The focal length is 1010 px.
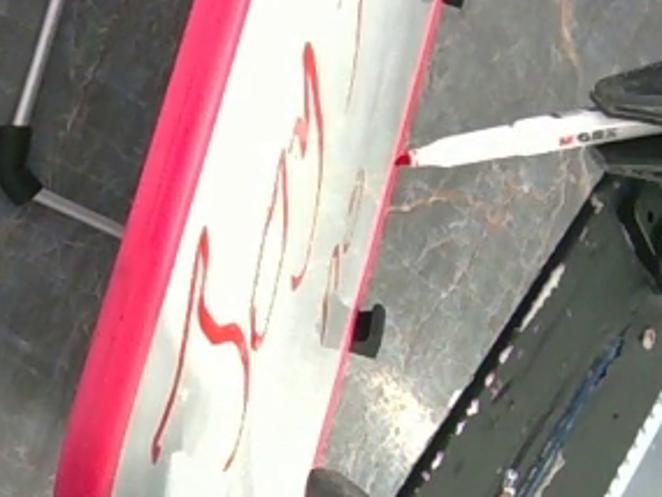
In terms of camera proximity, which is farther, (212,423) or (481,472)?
(481,472)

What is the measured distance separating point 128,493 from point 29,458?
218 mm

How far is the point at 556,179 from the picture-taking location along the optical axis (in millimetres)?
529

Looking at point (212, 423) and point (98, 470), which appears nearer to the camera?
point (98, 470)

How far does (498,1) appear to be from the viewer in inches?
19.64

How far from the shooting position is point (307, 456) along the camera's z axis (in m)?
0.34

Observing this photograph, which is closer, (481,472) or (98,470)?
(98,470)

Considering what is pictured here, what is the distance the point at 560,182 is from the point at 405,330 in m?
0.13

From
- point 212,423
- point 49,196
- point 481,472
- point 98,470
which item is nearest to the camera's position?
point 98,470

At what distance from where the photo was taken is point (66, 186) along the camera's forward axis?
13.20 inches

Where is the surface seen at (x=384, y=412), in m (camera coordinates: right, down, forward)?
(0.022, 0.071, 0.441)

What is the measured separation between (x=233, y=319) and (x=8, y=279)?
0.587ft

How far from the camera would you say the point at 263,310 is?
0.19 m

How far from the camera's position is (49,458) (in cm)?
32.7

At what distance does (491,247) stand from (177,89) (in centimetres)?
38.2

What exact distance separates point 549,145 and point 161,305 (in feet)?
0.62

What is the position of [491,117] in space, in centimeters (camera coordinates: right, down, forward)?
(7.0, -5.9, 49.4)

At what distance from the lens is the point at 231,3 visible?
0.13m

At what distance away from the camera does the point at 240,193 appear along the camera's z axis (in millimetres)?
148

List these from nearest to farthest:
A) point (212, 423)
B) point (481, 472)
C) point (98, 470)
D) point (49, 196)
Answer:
point (98, 470) < point (212, 423) < point (49, 196) < point (481, 472)

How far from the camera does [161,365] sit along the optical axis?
0.406 ft

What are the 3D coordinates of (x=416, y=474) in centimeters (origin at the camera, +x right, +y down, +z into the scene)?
(3.7, 10.2, 45.9)

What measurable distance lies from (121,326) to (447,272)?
0.36m
